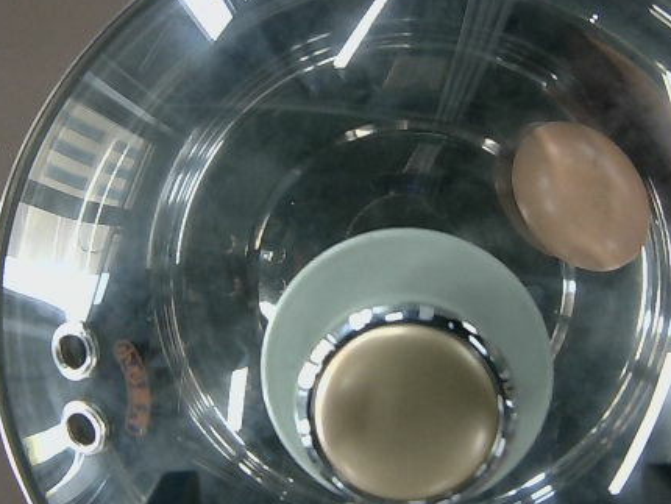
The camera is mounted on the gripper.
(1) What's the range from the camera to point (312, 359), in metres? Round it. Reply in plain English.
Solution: From where the picture was taken, point (312, 359) is about 0.14m away.
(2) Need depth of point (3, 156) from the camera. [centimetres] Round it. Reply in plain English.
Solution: Along the camera's viewing axis, point (3, 156) is 35cm out.
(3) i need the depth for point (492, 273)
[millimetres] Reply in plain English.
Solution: From the viewpoint of this photo, point (492, 273) is 157mm away.
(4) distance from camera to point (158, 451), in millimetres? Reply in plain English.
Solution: Point (158, 451) appears at a camera distance of 234mm.
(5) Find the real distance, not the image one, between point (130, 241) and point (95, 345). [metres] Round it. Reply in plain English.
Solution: Measured in 3D, the distance from point (130, 241) to point (95, 345) is 0.04m.
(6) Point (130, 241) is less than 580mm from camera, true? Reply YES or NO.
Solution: YES
